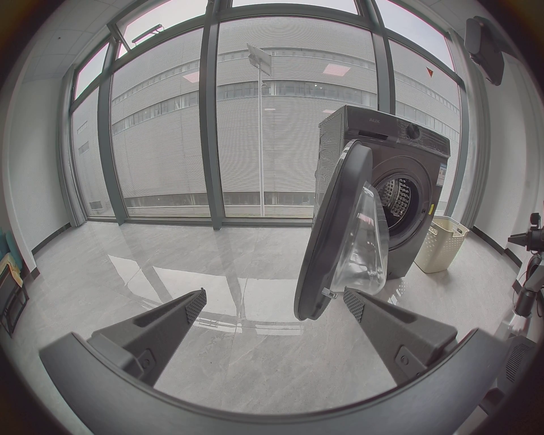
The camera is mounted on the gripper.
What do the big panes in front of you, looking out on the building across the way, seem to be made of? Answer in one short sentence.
They seem to be made of clear glass.
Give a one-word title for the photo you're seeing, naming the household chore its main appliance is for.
Laundry
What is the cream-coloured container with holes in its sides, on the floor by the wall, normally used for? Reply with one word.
Storage
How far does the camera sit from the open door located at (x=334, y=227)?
18.8 cm
